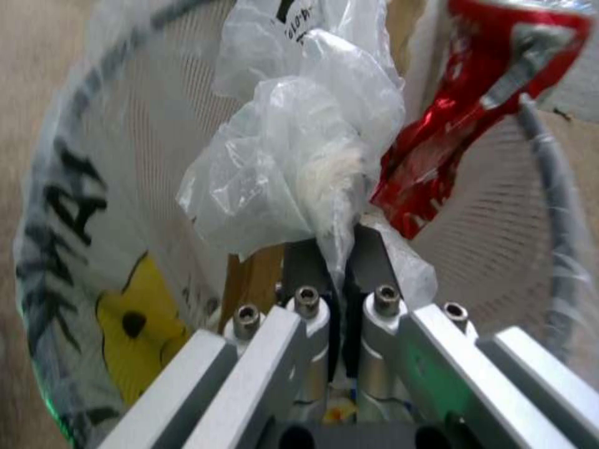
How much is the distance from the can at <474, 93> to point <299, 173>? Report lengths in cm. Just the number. 8.8
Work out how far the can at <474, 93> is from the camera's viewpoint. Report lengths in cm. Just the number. 13.5
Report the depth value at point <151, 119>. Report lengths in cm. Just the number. 17.2
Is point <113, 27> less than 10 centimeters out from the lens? no
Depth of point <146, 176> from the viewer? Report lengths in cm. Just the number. 17.4
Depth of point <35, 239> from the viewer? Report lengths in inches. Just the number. 4.5
